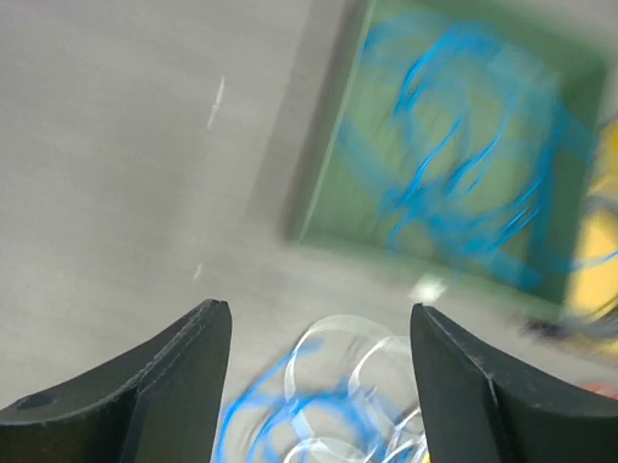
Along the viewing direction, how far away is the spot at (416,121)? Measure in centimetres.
35.8 cm
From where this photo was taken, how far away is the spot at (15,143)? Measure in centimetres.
29.6 cm
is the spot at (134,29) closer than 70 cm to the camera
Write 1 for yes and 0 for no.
1
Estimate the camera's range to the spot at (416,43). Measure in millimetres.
363 mm
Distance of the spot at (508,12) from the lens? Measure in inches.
12.8 in
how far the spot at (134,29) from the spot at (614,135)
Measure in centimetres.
34.8 cm
